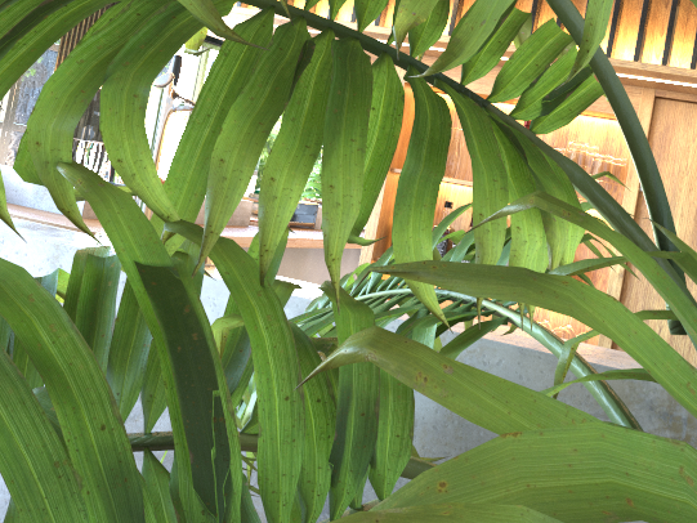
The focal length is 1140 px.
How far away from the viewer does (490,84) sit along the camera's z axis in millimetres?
4615

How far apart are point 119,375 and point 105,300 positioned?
9cm

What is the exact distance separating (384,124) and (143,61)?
0.23 metres

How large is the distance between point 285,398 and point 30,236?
7.47 feet

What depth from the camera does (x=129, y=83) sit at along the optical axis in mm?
953

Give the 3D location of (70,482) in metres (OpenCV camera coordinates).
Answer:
(-0.17, 0.14, 0.78)

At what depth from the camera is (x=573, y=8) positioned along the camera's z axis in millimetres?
997

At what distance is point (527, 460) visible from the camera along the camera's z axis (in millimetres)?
368

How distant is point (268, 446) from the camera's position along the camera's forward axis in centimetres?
88

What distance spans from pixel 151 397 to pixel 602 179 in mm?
3458

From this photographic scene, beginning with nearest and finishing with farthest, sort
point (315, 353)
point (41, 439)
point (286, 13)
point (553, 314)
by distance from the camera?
point (41, 439)
point (315, 353)
point (286, 13)
point (553, 314)

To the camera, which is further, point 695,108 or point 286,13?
point 695,108

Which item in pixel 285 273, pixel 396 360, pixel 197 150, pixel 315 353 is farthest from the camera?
pixel 285 273

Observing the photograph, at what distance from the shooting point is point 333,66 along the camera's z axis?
3.29ft

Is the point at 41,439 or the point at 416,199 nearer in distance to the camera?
the point at 41,439

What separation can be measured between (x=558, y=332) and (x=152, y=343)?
3.44 metres

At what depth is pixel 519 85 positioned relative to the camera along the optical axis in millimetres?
1224

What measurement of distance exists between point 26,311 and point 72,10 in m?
0.32

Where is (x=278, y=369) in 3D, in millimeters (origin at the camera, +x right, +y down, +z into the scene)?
(-51, 81, 909)

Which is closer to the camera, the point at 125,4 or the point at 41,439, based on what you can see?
the point at 41,439

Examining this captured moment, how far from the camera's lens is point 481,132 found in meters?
1.05

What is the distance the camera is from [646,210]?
4376 millimetres

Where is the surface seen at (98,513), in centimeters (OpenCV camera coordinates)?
(-16, 16, 80)
